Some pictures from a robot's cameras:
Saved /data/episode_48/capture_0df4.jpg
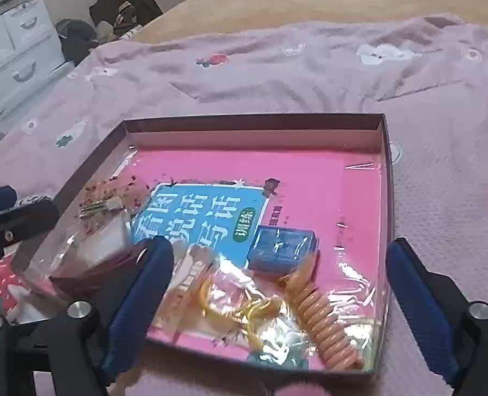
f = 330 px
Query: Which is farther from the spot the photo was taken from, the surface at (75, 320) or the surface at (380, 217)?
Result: the surface at (380, 217)
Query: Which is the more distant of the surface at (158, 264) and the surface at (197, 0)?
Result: the surface at (197, 0)
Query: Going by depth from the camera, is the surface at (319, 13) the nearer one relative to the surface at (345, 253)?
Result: no
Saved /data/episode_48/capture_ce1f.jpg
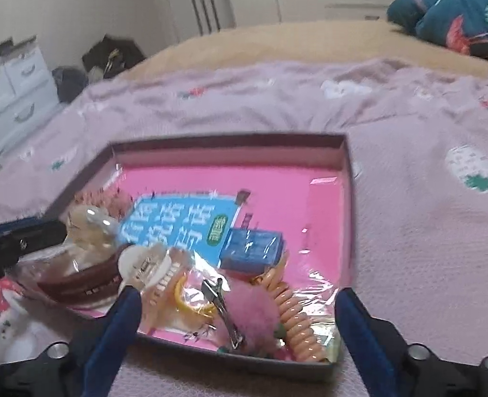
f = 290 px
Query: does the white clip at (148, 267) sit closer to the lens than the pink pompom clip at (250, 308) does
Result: no
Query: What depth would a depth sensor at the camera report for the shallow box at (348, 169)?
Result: about 24.5 centimeters
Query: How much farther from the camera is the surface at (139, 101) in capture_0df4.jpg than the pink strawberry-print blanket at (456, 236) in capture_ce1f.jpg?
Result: 28.1 centimeters
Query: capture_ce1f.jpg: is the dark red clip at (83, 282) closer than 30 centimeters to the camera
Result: yes
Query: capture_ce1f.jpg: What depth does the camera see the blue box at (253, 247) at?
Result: about 20.4 centimeters
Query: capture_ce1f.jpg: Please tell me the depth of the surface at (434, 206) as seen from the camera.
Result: about 21.7 centimeters
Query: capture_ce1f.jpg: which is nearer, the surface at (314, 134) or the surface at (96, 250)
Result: the surface at (96, 250)
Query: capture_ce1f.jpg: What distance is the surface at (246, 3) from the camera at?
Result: about 213.6 centimeters
